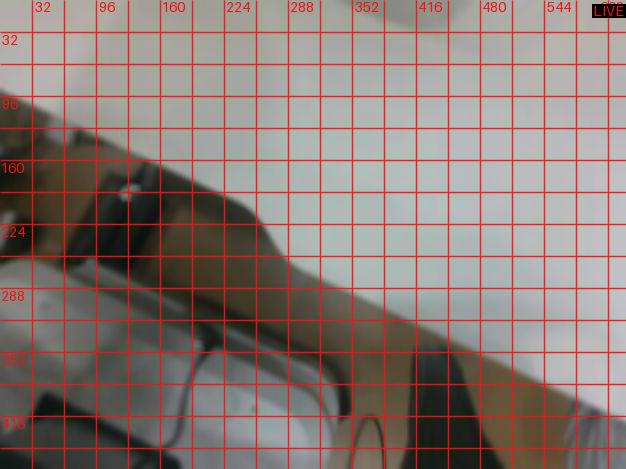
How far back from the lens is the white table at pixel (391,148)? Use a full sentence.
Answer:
From where the picture was taken, the white table at pixel (391,148) is about 43.0 centimetres away.
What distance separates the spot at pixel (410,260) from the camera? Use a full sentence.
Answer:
The distance between the lens and the spot at pixel (410,260) is 42.2 centimetres.
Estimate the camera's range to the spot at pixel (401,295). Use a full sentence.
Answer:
The spot at pixel (401,295) lies at roughly 42.1 centimetres from the camera.
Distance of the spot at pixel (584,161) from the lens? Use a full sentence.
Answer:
Looking through the camera, the spot at pixel (584,161) is about 41.3 centimetres away.
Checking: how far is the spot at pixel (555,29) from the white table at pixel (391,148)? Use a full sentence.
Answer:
From the spot at pixel (555,29) to the white table at pixel (391,148) it is 14.0 centimetres.
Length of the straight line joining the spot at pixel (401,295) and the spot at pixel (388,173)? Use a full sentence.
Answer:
The estimated distance from the spot at pixel (388,173) to the spot at pixel (401,295) is 8.8 centimetres.
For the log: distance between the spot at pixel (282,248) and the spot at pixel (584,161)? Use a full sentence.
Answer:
The vector from the spot at pixel (282,248) to the spot at pixel (584,161) has a length of 21.9 centimetres.
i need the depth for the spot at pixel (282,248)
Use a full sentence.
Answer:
The estimated depth of the spot at pixel (282,248) from the camera is 43.4 centimetres.
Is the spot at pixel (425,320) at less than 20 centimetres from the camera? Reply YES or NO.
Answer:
NO
